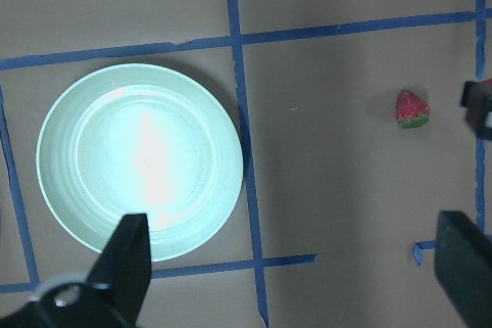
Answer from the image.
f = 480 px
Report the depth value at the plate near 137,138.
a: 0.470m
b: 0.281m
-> a: 0.470m
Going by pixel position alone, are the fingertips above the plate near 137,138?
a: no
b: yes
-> a: no
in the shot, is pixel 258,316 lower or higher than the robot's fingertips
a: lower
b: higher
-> a: lower
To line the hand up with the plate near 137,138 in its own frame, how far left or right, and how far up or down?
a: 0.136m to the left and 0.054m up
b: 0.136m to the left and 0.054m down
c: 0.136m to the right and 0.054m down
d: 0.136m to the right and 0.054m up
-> b: 0.136m to the left and 0.054m down
